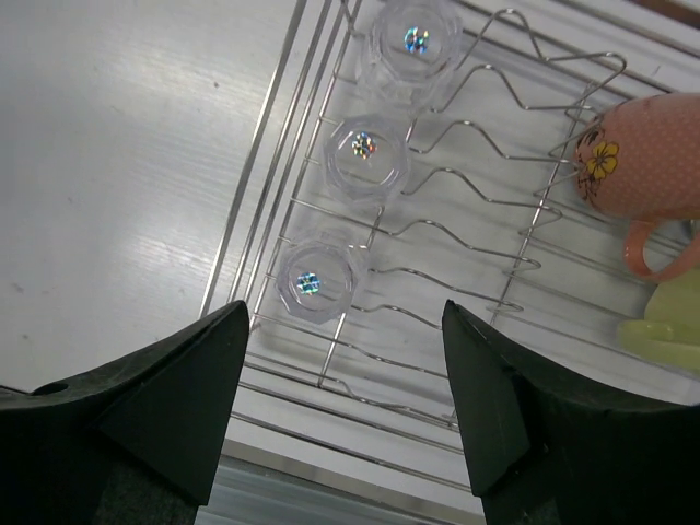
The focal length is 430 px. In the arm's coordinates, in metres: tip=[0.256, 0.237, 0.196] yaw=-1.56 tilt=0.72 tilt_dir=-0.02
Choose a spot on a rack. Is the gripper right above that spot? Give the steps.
Rack: at (493, 132)
Spot straight below the gripper: (346, 266)
Offset right in the picture ≈ 0.113 m
Offset up in the picture ≈ 0.086 m
Picture right, in the arm's axes = (cos(yaw), sin(yaw)) = (cos(-1.56), sin(-1.56)) = (0.011, -1.000)
Picture up, in the arm's axes = (-sin(yaw), cos(yaw)) = (1.000, 0.011)
Move = offset right * picture right + offset up * picture up = 0.113 * (0.011, -1.000) + 0.086 * (1.000, 0.011) = (0.087, -0.112) m
New position = tip + move = (0.256, 0.237) + (0.087, -0.112) = (0.343, 0.125) m
Length of the move = sqrt(0.087^2 + (-0.112)^2) = 0.142 m
Lined up (within 0.02 m)? 0.142 >= 0.02, so no
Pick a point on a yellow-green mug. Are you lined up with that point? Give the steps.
Yellow-green mug: at (666, 328)
Spot straight below the gripper: (346, 266)
Offset right in the picture ≈ 0.223 m
Offset up in the picture ≈ -0.053 m
Picture right, in the arm's axes = (cos(yaw), sin(yaw)) = (cos(-1.56), sin(-1.56)) = (0.011, -1.000)
Picture up, in the arm's axes = (-sin(yaw), cos(yaw)) = (1.000, 0.011)
Move = offset right * picture right + offset up * picture up = 0.223 * (0.011, -1.000) + (-0.053) * (1.000, 0.011) = (-0.051, -0.224) m
New position = tip + move = (0.256, 0.237) + (-0.051, -0.224) = (0.205, 0.013) m
Length of the move = sqrt((-0.051)^2 + (-0.224)^2) = 0.230 m
Lined up (within 0.02 m)? 0.230 >= 0.02, so no
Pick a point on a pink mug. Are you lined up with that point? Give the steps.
Pink mug: at (645, 152)
Spot straight below the gripper: (346, 266)
Offset right in the picture ≈ 0.169 m
Offset up in the picture ≈ 0.063 m
Picture right, in the arm's axes = (cos(yaw), sin(yaw)) = (cos(-1.56), sin(-1.56)) = (0.011, -1.000)
Picture up, in the arm's axes = (-sin(yaw), cos(yaw)) = (1.000, 0.011)
Move = offset right * picture right + offset up * picture up = 0.169 * (0.011, -1.000) + 0.063 * (1.000, 0.011) = (0.065, -0.168) m
New position = tip + move = (0.256, 0.237) + (0.065, -0.168) = (0.321, 0.069) m
Length of the move = sqrt(0.065^2 + (-0.168)^2) = 0.180 m
Lined up (within 0.02 m)? 0.180 >= 0.02, so no
